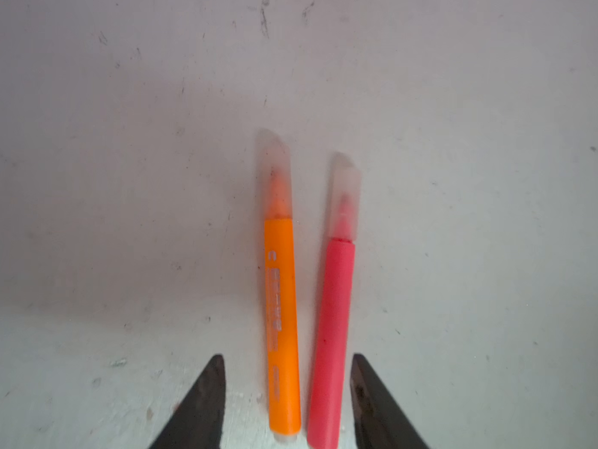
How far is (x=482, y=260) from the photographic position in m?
0.184

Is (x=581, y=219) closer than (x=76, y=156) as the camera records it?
No

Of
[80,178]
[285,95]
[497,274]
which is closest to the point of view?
[80,178]

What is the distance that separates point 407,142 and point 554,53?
0.469ft

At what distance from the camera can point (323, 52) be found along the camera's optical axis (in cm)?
16.8

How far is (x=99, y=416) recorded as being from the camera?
0.129m

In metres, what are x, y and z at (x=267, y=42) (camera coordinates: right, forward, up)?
(-0.018, 0.160, 0.098)

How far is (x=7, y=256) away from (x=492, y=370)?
260mm

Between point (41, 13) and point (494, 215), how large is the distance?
275mm

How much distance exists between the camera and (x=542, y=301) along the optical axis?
7.56 inches

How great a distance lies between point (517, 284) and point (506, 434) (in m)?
0.081

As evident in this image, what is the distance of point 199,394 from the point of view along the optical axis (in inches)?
3.00

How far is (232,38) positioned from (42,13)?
0.094 metres

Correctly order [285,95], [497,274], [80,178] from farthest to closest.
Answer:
[497,274] > [285,95] > [80,178]

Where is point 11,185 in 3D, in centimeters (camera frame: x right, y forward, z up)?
(-13.3, 12.6, 1.7)

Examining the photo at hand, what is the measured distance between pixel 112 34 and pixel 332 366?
19.5cm

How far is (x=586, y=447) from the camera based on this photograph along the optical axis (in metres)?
0.190

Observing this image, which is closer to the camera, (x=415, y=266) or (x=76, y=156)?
(x=76, y=156)

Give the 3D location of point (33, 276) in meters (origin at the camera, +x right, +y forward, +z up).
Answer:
(-0.120, 0.126, -0.022)

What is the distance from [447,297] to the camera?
0.577 feet

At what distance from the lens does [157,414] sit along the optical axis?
13.5 centimetres

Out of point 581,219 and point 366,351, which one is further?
point 581,219

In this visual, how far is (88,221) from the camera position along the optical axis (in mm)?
133
